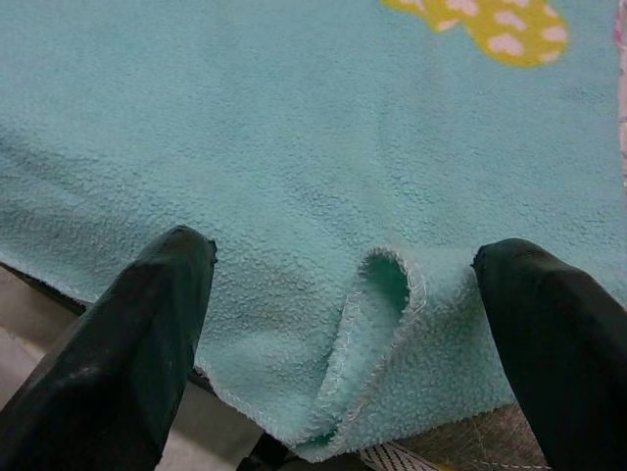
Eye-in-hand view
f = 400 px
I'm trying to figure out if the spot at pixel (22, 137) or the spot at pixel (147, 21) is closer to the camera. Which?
the spot at pixel (22, 137)
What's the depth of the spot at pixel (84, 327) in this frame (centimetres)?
6.0cm
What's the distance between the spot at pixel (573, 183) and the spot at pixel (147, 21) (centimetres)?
20.2cm
